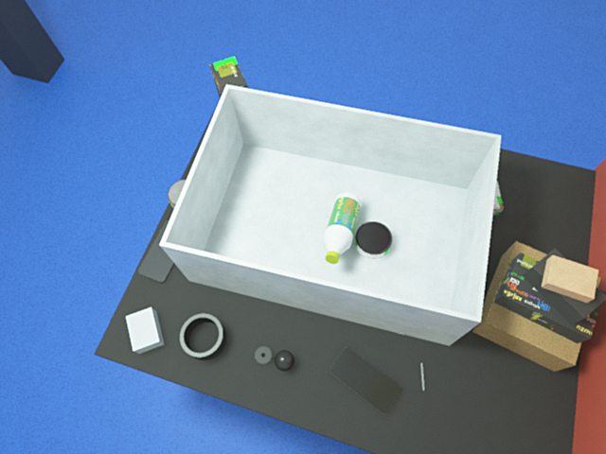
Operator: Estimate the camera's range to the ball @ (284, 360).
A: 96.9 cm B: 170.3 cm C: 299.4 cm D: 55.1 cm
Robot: A
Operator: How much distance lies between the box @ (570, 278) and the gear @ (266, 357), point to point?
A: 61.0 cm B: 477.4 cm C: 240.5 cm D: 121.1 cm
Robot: A
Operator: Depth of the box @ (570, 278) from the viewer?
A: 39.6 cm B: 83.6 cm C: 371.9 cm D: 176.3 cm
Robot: B
